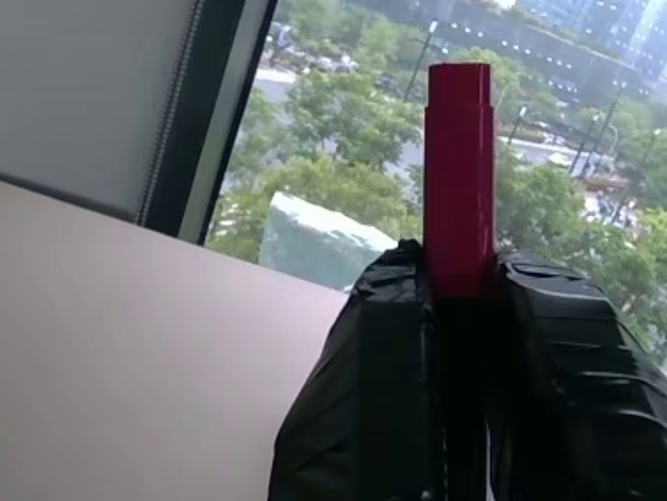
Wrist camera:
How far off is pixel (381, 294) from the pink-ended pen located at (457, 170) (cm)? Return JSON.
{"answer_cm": 2.0}
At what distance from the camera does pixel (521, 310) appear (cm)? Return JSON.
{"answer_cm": 7.4}
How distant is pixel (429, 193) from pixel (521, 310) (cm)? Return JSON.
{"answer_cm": 2.2}
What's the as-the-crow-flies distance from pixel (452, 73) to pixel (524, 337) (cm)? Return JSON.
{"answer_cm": 3.7}
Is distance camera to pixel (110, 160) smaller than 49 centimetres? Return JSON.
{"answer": false}
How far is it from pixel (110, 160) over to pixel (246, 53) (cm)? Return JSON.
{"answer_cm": 22.8}
